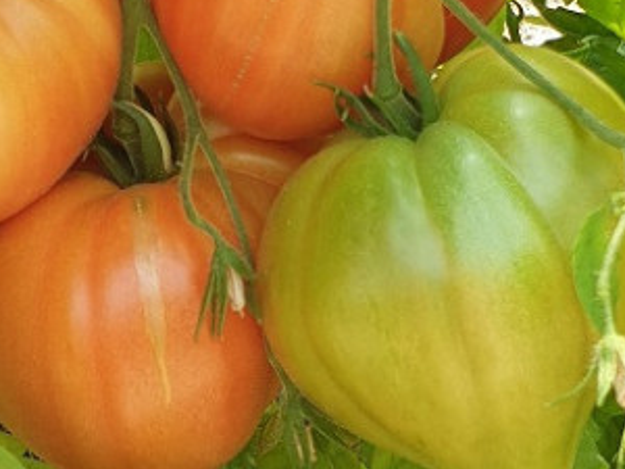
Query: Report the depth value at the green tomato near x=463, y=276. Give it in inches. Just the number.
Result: 18.8
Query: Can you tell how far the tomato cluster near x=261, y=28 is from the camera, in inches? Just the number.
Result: 19.6
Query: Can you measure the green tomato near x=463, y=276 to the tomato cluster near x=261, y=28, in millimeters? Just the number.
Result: 63
